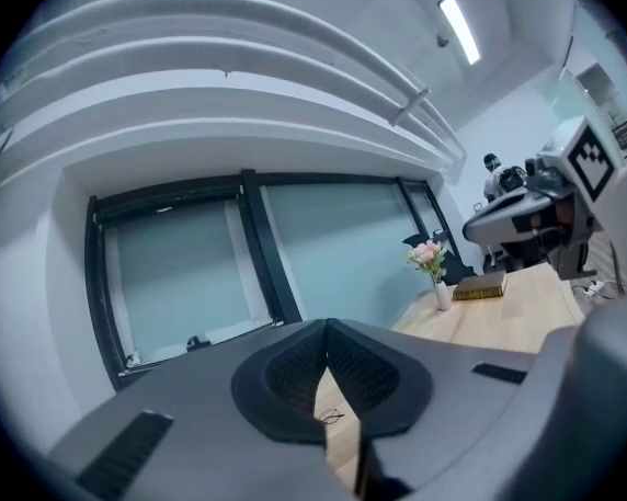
<question>What's the z-distance of the spot at pixel x=211, y=212 from the camera in centimeters?</question>
<answer>82.9 centimetres</answer>
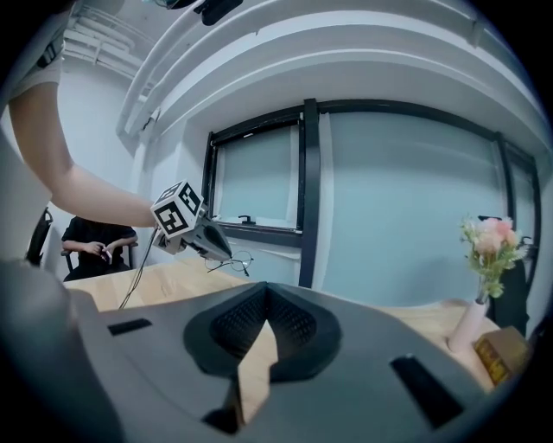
<question>What's the z-distance of the spot at pixel x=273, y=147 from the camera in centimeters?</question>
<answer>87.4 centimetres</answer>
